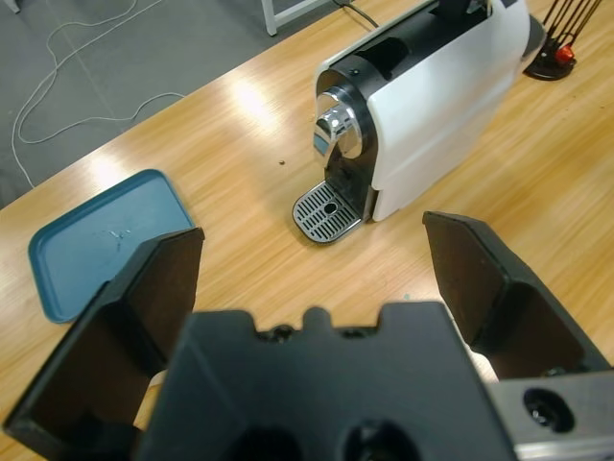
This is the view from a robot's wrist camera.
**Tell me which of the spot at (581, 244) and the machine @ (433, 105) is more distant from the lens.**
The spot at (581, 244), I'd say.

**which is nearer, the blue tray @ (101, 240) or the spot at (459, 233)**
The spot at (459, 233) is closest.

**Camera-to-spot at (332, 121) range?**
I'd say 252 mm.

**Give me the difference in range between the spot at (169, 144) and the spot at (503, 206), the first being farther.**
It's 83 mm deeper.

**Distance of the spot at (148, 219) from the lens?**
Its depth is about 445 mm.

